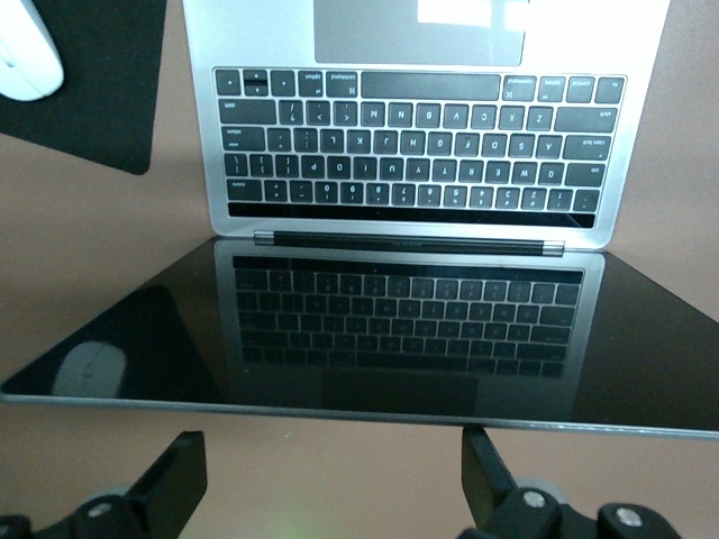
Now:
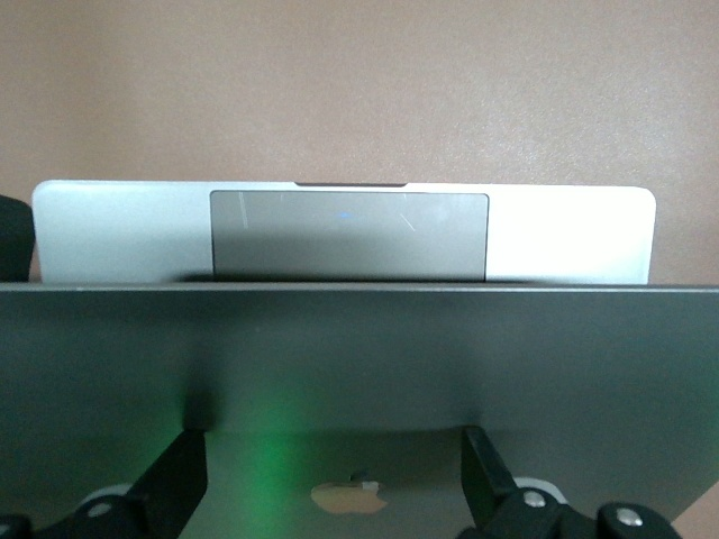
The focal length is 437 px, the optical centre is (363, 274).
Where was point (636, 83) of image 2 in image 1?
out of view
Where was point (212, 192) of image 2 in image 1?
out of view
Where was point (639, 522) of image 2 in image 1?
on the gripper
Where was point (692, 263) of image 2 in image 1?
out of view
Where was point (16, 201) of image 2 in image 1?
out of view
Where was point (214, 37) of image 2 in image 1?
out of view
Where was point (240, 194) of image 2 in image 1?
out of view
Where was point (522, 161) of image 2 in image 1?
out of view
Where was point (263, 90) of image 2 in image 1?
out of view
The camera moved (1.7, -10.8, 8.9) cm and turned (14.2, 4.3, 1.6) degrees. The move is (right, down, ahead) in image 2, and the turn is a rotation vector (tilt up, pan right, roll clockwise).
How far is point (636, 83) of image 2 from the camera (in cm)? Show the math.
Same point in image 1: out of view, so can't triangulate
Estimated depth ≈ 21.3 cm
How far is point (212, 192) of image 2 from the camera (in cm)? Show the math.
Same point in image 1: out of view, so can't triangulate
Estimated depth ≈ 20.9 cm
